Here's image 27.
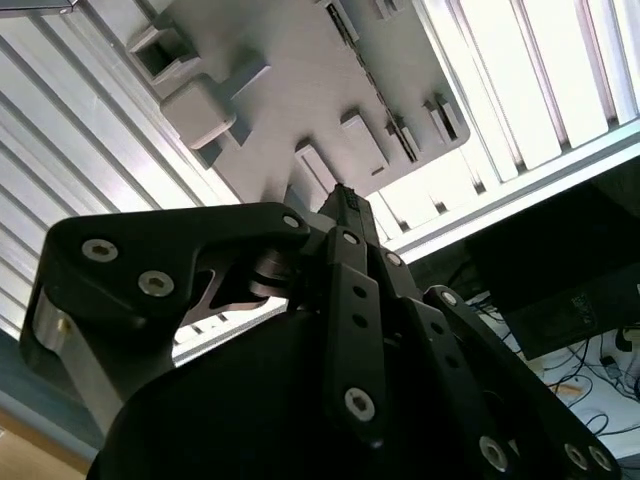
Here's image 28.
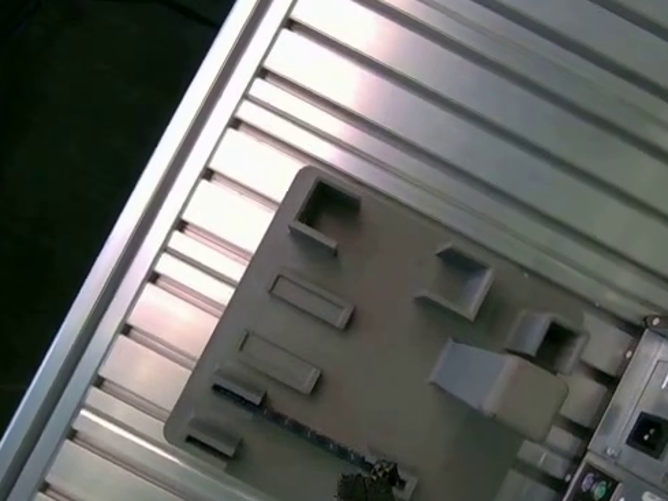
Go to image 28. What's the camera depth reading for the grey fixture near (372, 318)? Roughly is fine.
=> 14 inches.
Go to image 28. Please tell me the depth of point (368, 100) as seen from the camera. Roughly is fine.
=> 15 inches.
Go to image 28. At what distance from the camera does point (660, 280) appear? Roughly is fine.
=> 15 inches.
